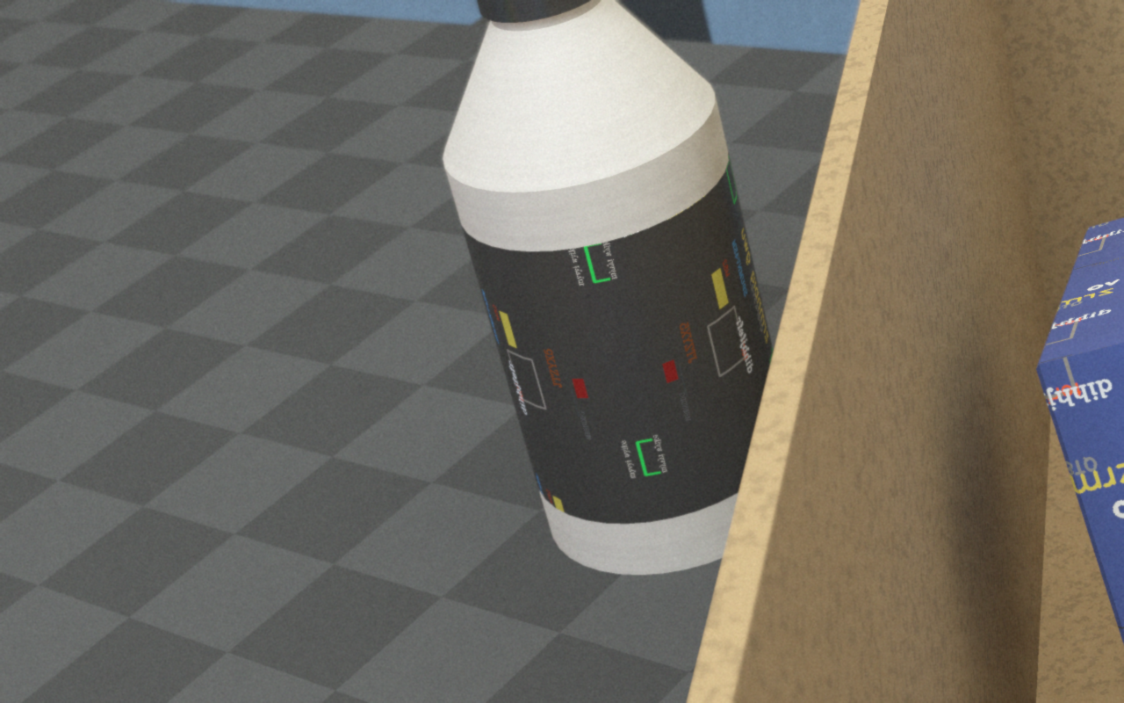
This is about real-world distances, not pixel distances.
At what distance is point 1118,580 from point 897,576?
5.4 cm

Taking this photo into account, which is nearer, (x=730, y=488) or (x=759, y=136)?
(x=730, y=488)

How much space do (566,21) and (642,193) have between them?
0.135 feet

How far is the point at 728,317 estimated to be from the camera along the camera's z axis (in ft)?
1.728

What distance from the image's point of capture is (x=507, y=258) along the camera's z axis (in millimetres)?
515

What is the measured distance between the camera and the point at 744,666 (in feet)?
0.757

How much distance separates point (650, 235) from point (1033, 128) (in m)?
0.110

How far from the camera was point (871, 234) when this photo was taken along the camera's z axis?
1.090 ft

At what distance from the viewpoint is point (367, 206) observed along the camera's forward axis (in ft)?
2.549

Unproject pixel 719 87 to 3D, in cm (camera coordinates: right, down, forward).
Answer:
(5.5, -9.1, 79.3)

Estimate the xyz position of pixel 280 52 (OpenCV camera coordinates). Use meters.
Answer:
(-0.115, -0.122, 0.932)

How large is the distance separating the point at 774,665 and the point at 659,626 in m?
0.288

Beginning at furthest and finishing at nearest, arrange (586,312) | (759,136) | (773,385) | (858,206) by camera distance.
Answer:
(759,136) > (586,312) > (858,206) > (773,385)

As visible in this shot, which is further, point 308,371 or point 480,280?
point 308,371

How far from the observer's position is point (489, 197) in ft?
1.667

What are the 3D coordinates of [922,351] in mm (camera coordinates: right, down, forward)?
(58, 0, 368)

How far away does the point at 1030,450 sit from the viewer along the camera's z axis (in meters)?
0.508

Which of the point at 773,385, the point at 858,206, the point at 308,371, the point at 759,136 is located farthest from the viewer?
the point at 759,136

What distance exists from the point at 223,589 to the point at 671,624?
0.127 m

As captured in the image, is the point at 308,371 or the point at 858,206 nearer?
the point at 858,206

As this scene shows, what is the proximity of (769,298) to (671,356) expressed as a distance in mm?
138

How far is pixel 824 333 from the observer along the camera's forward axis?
0.290 m

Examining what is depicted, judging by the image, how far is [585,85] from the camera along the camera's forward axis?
0.500 meters
